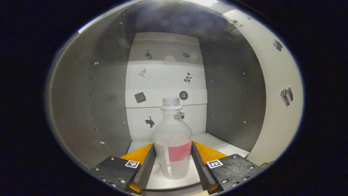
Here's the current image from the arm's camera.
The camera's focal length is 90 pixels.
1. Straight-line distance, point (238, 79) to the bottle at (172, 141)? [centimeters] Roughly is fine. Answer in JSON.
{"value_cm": 28}
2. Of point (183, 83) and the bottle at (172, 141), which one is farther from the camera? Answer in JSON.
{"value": "point (183, 83)"}
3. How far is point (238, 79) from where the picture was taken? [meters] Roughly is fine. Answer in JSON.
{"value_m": 0.22}
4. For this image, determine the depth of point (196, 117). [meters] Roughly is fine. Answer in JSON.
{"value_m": 0.40}
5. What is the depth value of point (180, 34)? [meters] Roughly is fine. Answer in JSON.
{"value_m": 0.39}
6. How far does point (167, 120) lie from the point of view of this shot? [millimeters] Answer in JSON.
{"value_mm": 112}
